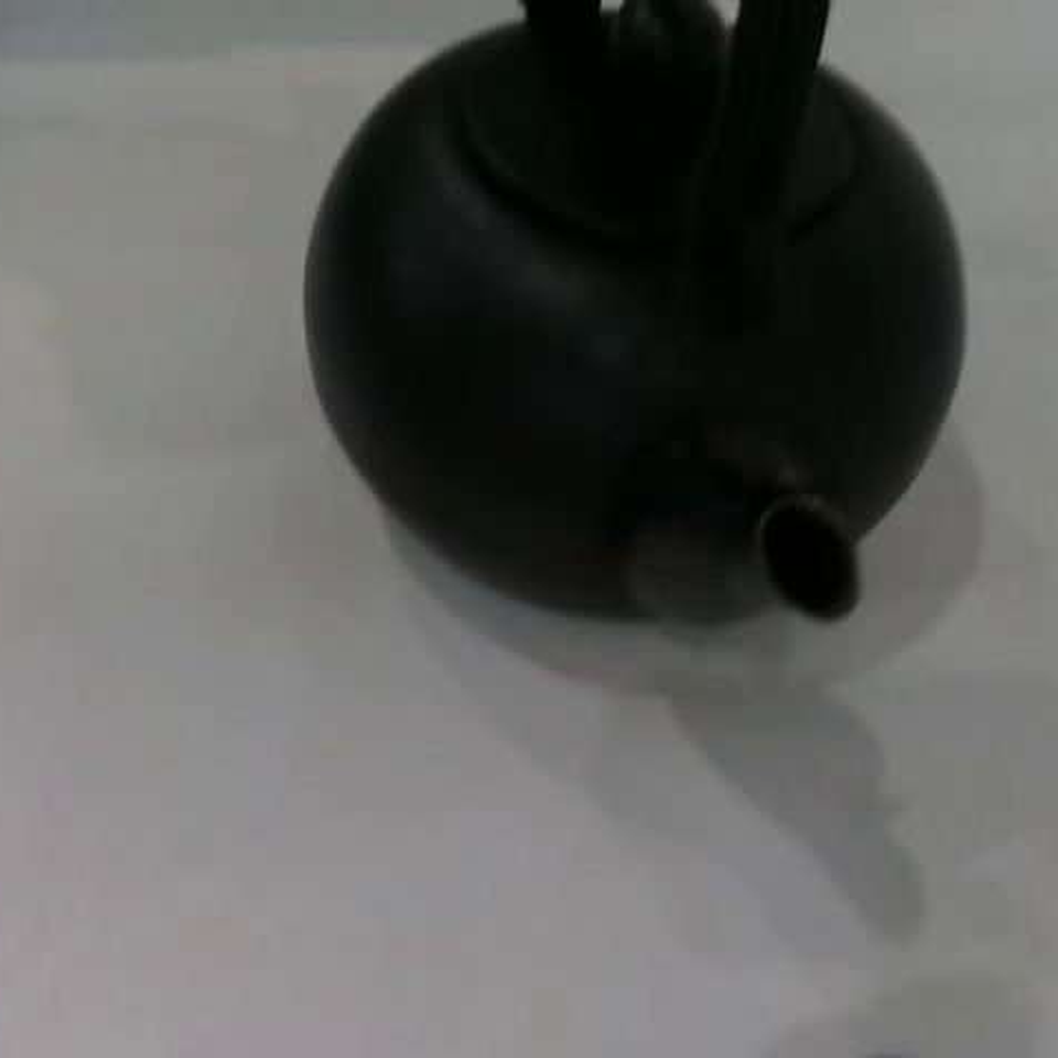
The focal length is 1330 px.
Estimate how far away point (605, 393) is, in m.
0.217
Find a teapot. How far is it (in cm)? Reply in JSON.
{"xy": [633, 287], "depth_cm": 21.6}
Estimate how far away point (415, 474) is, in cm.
23.8
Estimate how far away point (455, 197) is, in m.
0.227
